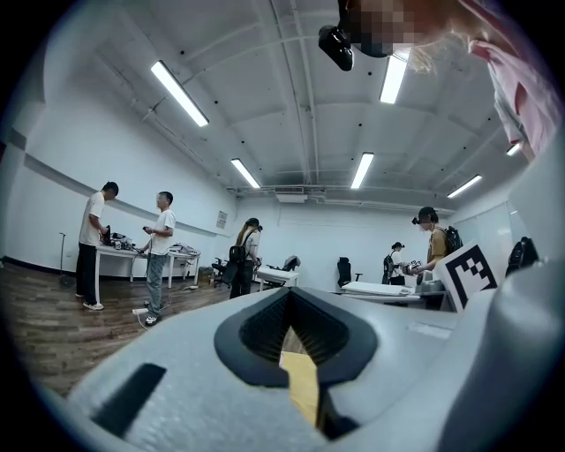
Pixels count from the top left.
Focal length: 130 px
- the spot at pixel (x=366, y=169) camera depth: 218.1 centimeters
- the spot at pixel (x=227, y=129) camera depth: 226.1 centimeters
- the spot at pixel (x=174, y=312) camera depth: 131.1 centimeters
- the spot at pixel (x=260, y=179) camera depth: 417.0 centimeters
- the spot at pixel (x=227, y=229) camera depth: 438.2 centimeters
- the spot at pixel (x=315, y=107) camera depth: 180.9 centimeters
